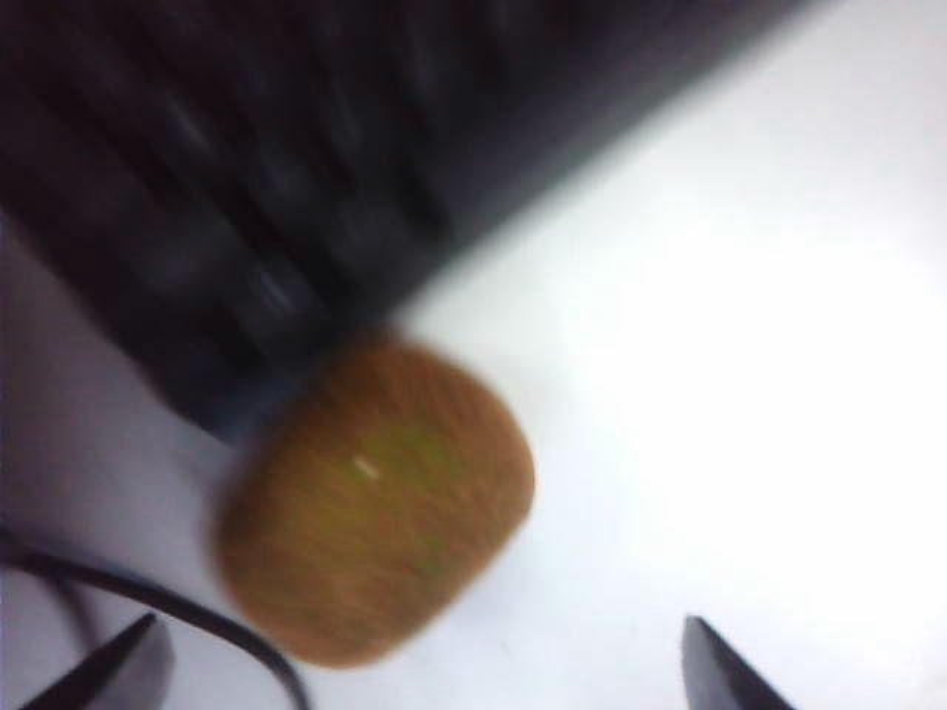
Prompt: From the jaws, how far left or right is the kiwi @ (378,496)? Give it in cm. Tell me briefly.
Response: It comes to 1.1 centimetres to the left.

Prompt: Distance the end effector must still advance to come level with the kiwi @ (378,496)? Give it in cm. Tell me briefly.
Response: That'd be 3.2 centimetres.

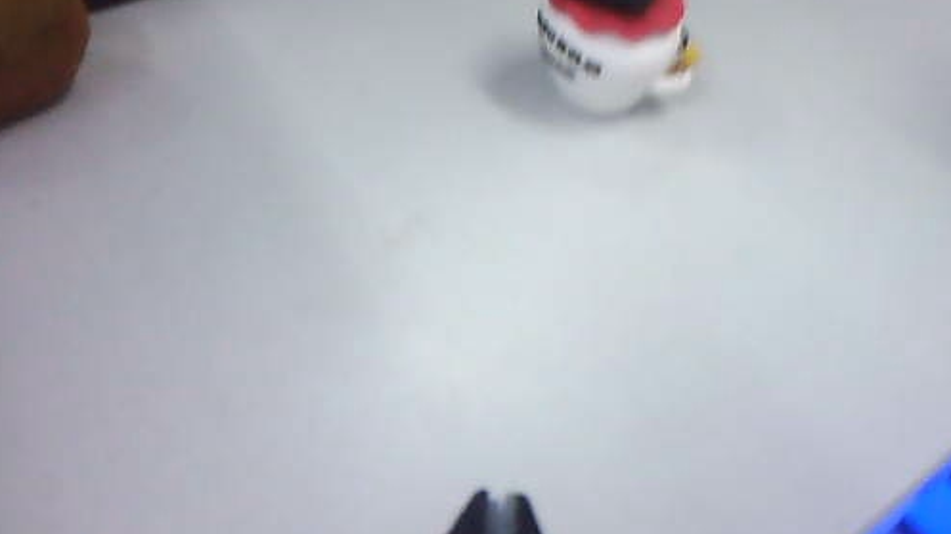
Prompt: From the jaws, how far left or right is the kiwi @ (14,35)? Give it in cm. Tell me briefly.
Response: It comes to 16.9 centimetres to the left.

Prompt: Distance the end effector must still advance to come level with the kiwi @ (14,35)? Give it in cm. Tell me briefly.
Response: That'd be 18.8 centimetres.

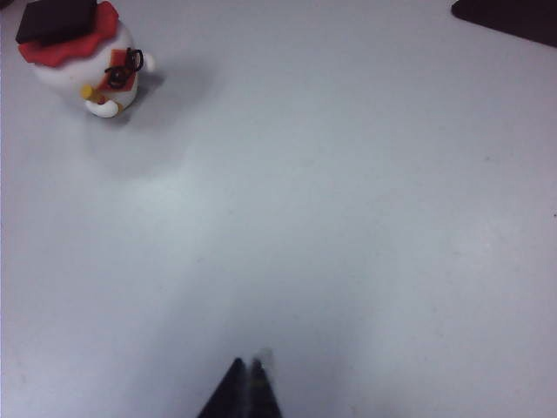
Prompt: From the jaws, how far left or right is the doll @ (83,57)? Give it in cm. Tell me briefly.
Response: It comes to 9.2 centimetres to the left.

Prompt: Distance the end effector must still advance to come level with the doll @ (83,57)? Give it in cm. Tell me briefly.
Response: That'd be 13.9 centimetres.

